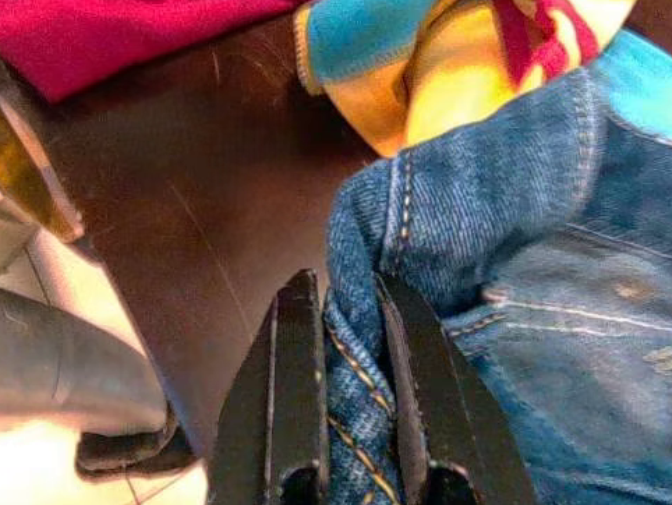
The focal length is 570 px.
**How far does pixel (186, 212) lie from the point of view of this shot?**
8.7 in

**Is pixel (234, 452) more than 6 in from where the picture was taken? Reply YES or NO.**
NO

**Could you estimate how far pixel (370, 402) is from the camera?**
3.3 in

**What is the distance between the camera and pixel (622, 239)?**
5.7 in

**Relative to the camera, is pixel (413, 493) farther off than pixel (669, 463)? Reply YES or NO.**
NO

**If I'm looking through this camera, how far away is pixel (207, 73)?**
10.1 in

